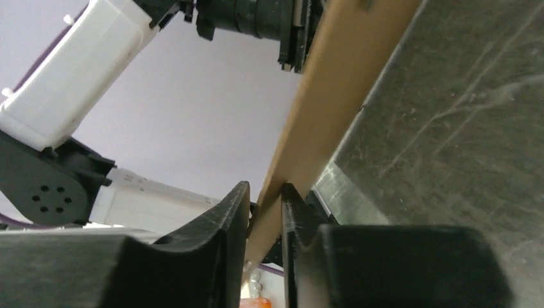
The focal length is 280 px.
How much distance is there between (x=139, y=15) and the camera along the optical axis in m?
0.27

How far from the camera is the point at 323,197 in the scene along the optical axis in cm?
49.6

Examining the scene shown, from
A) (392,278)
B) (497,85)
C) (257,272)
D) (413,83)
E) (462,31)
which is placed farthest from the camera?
(257,272)

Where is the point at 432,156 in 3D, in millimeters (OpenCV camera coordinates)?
(158, 4, 282)

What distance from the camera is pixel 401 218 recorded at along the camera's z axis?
317 millimetres

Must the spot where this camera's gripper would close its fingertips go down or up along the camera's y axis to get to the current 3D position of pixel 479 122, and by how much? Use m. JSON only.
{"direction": "up", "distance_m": 0.045}

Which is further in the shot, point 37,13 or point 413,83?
point 37,13

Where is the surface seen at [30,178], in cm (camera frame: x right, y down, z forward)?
(-24.5, 2.5, 27.4)

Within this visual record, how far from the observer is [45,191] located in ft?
0.93

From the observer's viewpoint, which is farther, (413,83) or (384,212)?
(384,212)

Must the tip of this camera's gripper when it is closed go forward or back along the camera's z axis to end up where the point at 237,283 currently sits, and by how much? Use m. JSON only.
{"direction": "back", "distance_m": 0.035}

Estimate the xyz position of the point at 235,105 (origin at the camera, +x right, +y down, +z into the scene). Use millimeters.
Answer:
(-91, -103, 611)

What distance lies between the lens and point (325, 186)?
487mm

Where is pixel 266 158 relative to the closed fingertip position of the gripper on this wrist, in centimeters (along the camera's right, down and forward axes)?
(-2.1, -0.3, 56.6)

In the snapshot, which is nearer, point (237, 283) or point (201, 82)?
point (237, 283)

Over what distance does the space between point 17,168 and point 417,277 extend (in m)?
0.36

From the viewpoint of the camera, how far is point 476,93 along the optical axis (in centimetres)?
24.3

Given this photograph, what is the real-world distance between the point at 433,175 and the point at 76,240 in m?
0.31

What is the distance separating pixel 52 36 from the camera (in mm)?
458

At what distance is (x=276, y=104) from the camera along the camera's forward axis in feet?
2.09

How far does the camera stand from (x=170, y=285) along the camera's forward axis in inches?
2.02

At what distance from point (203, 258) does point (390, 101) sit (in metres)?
0.33

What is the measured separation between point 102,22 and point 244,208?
25.1cm

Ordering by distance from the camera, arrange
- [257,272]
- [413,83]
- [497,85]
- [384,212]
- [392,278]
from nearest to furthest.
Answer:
1. [392,278]
2. [497,85]
3. [413,83]
4. [384,212]
5. [257,272]

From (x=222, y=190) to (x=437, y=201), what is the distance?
55.1 centimetres

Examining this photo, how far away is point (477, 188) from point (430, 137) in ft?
0.22

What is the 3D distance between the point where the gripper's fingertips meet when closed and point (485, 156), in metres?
0.20
